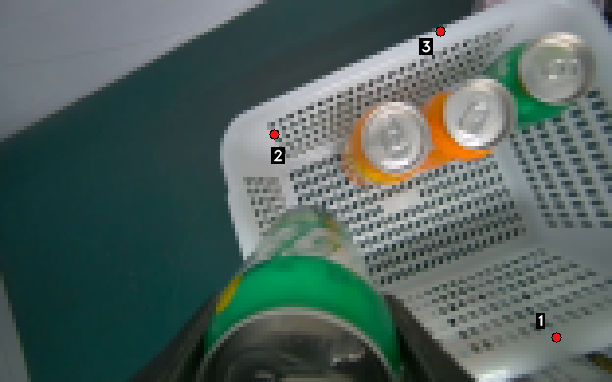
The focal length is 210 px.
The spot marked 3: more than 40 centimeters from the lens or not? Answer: no
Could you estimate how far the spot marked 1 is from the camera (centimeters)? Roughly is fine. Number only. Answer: 17
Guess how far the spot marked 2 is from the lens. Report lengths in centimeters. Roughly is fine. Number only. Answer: 23
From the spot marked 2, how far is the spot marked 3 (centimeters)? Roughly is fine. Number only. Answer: 17
